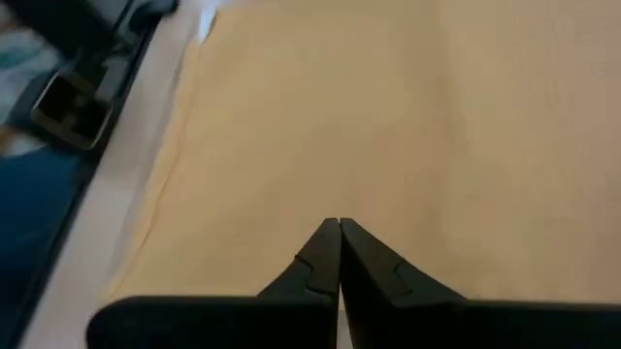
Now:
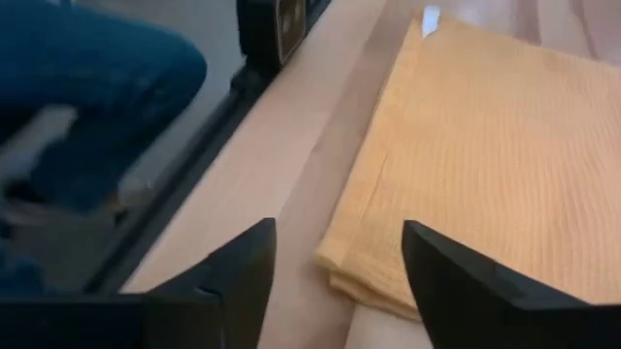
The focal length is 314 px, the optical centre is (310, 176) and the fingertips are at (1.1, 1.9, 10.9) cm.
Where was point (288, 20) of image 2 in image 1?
[74, 113]
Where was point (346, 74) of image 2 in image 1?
[154, 123]
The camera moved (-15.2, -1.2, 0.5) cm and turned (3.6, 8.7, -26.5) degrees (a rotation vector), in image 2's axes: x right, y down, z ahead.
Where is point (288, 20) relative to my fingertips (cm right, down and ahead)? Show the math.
Same point in image 1: (74, 113)
Lens distortion: small
Without the rotation = (74, 113) rotated by (-3.6, -8.7, 26.5) degrees = (55, 6)
Shift in x = 55 - 288 = -233 px
Pixels from centre = 55 - 310 = -255 px
Depth = (focal length × move right - pixels from centre × move ahead) / shift = (314 × (-15.2) - (-255) × 0.5) / (-233) = (-4772.8 - (-127.5)) / (-233) = -4645.3 / (-233) = 19.9 cm
Right of the camera = (x - centre x) × depth / focal length = (288 - 310) × 19.9 / 314 = -1.4 cm
Down from the camera = (y - centre y) × depth / focal length = (20 - 176) × 19.9 / 314 = -9.9 cm
Offset = (right, down, depth) - fingertips = (-1.4, -9.9, 19.9) - (1.1, 1.9, 10.9) = (-2.5, -11.8, 9.0) cm
Between the fingers? no
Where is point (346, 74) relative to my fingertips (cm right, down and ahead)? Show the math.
Same point in image 1: (154, 123)
Lens distortion: small
Without the rotation = (154, 123) rotated by (-3.6, -8.7, 26.5) degrees = (134, 59)
Shift in x = 134 - 346 = -212 px
Pixels from centre = 134 - 310 = -176 px
Depth = (focal length × move right - pixels from centre × move ahead) / shift = (314 × (-15.2) - (-176) × 0.5) / (-212) = (-4772.8 - (-88)) / (-212) = -4684.8 / (-212) = 22.1 cm
Right of the camera = (x - centre x) × depth / focal length = (346 - 310) × 22.1 / 314 = 2.5 cm
Down from the camera = (y - centre y) × depth / focal length = (74 - 176) × 22.1 / 314 = -7.2 cm
Offset = (right, down, depth) - fingertips = (2.5, -7.2, 22.1) - (1.1, 1.9, 10.9) = (1.4, -9.1, 11.2) cm
Between the fingers? no
